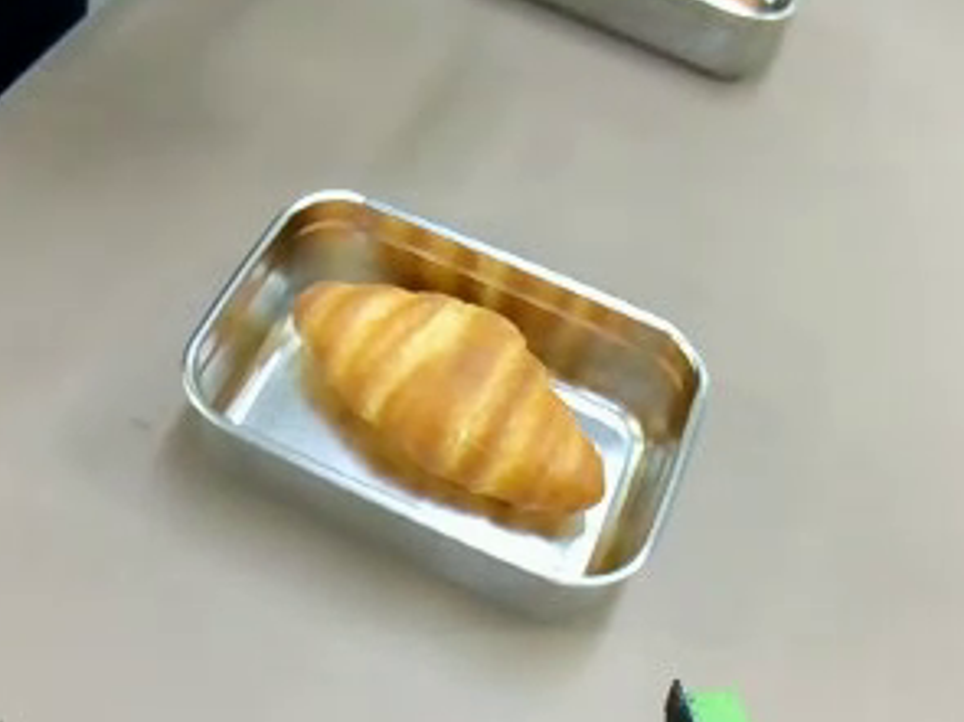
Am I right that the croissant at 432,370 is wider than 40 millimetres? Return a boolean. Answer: true
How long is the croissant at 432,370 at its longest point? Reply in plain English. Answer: At full length, the croissant at 432,370 measures close to 129 millimetres.
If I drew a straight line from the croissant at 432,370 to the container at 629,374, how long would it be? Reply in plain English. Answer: distance from the croissant at 432,370 to the container at 629,374 is roughly 87 millimetres
